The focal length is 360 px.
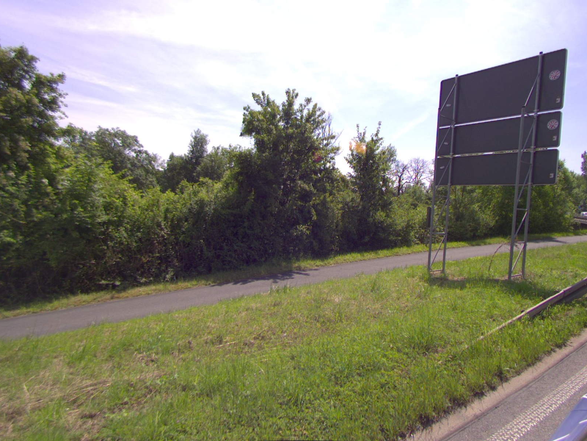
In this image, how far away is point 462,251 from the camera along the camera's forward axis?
51.3 feet

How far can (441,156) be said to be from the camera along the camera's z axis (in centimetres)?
1000

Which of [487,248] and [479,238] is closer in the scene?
[487,248]

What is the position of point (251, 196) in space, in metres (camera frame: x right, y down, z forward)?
(-1.40, -0.77, 12.24)

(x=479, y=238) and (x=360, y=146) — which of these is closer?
(x=360, y=146)

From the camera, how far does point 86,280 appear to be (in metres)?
10.8

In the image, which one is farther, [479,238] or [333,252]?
[479,238]

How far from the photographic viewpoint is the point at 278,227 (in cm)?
1612

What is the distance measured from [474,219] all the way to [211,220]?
1607cm

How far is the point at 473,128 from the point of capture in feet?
30.7

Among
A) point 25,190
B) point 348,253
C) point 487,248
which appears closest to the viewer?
point 25,190

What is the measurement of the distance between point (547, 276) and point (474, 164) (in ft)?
10.2

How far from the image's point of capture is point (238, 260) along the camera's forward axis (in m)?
12.5

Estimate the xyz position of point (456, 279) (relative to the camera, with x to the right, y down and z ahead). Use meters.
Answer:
(3.78, 1.31, 8.36)

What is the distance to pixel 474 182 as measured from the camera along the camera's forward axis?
935 centimetres

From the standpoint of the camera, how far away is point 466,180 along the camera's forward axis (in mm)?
9440

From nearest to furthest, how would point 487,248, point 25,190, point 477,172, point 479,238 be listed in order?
point 477,172, point 25,190, point 487,248, point 479,238

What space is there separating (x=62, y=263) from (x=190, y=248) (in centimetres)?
347

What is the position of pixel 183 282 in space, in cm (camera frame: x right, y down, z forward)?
(-322, 176, 1081)

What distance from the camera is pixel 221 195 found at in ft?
43.3

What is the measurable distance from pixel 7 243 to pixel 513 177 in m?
12.5

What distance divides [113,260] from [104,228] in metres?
0.93

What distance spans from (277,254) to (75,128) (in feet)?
24.8
